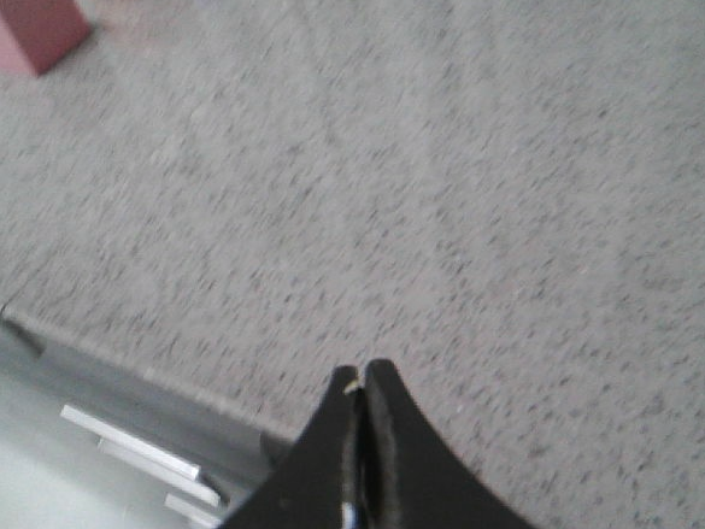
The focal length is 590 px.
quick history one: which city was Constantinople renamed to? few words Istanbul
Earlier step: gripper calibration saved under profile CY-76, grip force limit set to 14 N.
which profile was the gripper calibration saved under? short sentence The gripper calibration was saved under profile CY-76.
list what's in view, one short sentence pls A speckled grey surface, a pinkish-red block partly cut off at the top left, dark gripper fingers at the bottom, and a pale grey area with light strips at the lower left.
How far are point (253,63) and the pink-red cube at (28,19) from each other? Use inches. Leave out the unit. 6.4
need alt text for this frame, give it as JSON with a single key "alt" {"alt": "Blurry wrist-camera view of a speckled grey surface with dark gripper fingers at the bottom and part of a pinkish-red block in the top left corner."}
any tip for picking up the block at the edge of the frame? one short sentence Move the camera so the whole block is in view first, then close the fingers gently on two opposite sides.
